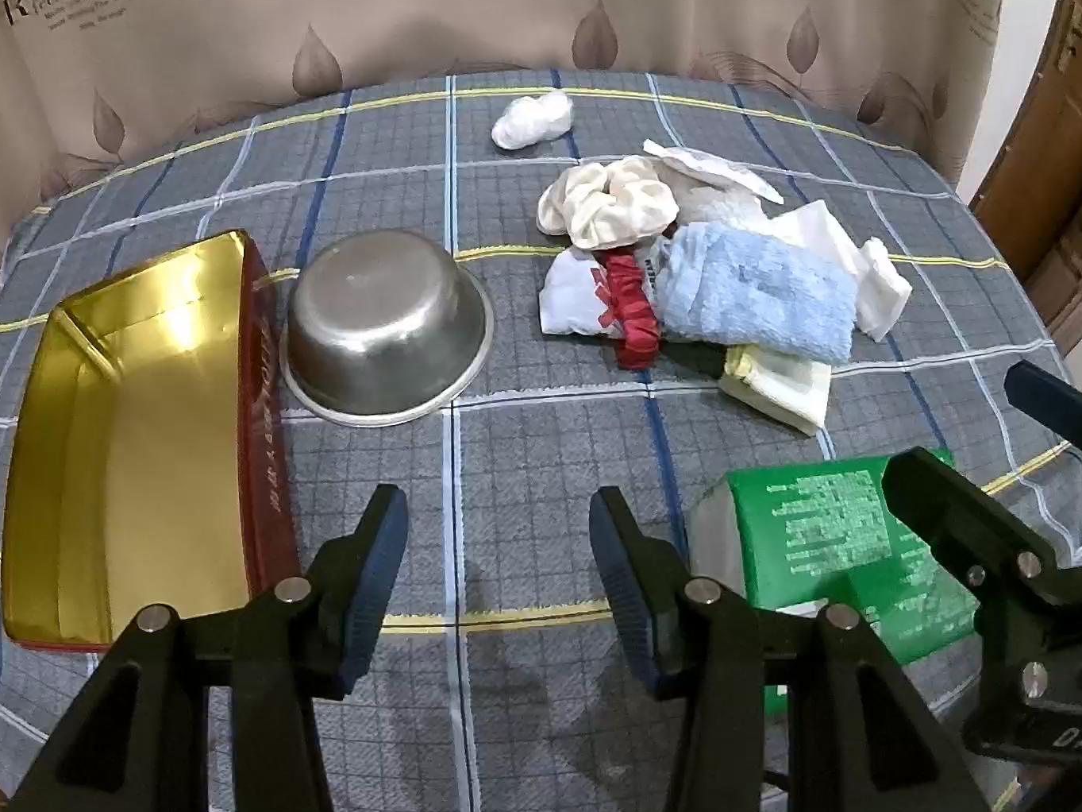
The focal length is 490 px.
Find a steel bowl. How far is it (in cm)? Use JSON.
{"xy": [386, 329], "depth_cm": 22.9}
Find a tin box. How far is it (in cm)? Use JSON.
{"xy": [132, 429], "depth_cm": 24.2}
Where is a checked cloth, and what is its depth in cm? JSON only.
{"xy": [521, 469], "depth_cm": 22.5}
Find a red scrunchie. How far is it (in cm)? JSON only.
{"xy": [634, 313], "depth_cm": 24.6}
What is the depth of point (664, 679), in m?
0.06
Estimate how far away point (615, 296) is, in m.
0.26
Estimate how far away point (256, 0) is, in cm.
32.0
